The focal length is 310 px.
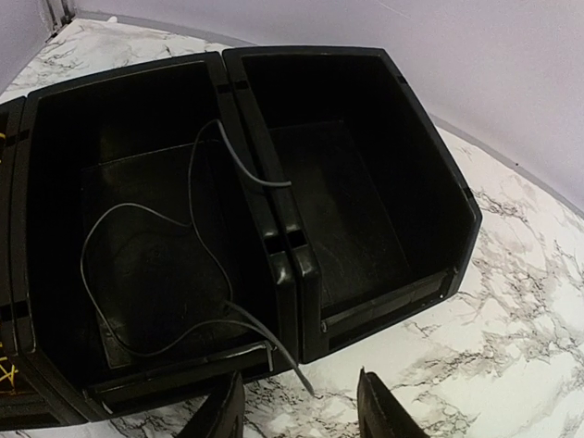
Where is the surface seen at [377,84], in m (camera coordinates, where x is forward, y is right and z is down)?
(0.207, 0.061, -0.098)

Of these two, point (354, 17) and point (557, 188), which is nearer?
point (354, 17)

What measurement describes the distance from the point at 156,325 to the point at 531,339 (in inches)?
12.92

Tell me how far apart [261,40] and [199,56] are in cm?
17.8

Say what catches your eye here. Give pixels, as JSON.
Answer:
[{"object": "white cable", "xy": [130, 205]}]

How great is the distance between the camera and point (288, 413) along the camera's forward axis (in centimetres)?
16.9

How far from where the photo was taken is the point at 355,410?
17.8 cm

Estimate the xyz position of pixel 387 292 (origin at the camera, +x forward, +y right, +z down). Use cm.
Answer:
(21.3, 6.8, 5.2)

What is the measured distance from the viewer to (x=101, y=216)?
188 millimetres

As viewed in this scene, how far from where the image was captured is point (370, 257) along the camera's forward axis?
0.22 metres

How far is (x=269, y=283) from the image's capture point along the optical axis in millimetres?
128

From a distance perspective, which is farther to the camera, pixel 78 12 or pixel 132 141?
pixel 78 12

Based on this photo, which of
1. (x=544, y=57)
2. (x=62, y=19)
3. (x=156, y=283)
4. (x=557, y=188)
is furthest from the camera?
(x=557, y=188)

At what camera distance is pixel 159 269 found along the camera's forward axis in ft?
0.61

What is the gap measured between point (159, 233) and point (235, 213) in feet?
0.22

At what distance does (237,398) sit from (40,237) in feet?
0.39

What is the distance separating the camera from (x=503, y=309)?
0.23 m

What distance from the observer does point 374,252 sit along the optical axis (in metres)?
0.22
